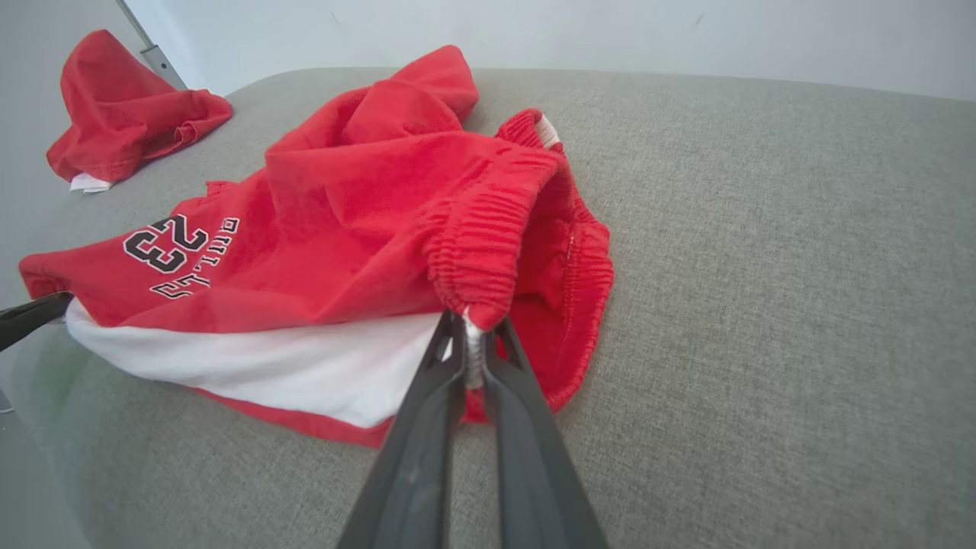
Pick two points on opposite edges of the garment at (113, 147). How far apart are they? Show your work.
Real size ≈ 13.6 cm
Opposite edges: (87, 192), (156, 74)
Size in the image = √((156 - 87)² + (192 - 74)²) = 137 px
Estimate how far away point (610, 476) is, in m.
0.116
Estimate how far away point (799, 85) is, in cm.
25.4
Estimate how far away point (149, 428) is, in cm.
16.5
